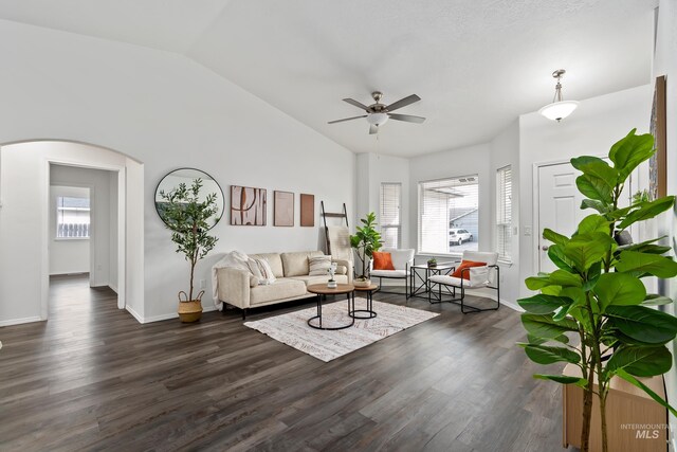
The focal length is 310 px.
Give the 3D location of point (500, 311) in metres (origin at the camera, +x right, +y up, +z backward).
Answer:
(2.52, -1.33, -4.80)

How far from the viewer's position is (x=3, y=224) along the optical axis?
13.1ft

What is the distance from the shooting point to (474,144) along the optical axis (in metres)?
6.14

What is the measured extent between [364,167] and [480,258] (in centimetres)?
320

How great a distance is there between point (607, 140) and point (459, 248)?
313 cm

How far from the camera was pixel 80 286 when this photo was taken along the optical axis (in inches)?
273

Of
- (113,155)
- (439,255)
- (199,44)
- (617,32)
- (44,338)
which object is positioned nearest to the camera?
(617,32)

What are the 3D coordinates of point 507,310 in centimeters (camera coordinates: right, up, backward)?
(265, -133, -486)

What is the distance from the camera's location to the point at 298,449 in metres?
1.78

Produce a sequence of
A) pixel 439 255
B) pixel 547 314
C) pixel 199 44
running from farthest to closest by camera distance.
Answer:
pixel 439 255
pixel 199 44
pixel 547 314

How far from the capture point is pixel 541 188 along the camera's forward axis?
15.1ft

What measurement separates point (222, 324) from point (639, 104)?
19.7 feet

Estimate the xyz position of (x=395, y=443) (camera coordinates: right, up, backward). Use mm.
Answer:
(336, -1289, -1841)

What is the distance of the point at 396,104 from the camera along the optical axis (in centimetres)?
370

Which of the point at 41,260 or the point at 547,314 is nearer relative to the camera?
the point at 547,314

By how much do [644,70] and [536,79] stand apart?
3.51 feet

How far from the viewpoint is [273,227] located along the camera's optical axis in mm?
5680

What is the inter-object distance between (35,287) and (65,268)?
208 inches

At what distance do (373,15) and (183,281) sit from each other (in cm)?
420

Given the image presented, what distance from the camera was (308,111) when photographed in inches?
221

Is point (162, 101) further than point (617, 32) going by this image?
Yes

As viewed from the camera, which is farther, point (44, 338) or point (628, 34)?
point (44, 338)

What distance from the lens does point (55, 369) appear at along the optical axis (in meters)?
2.80
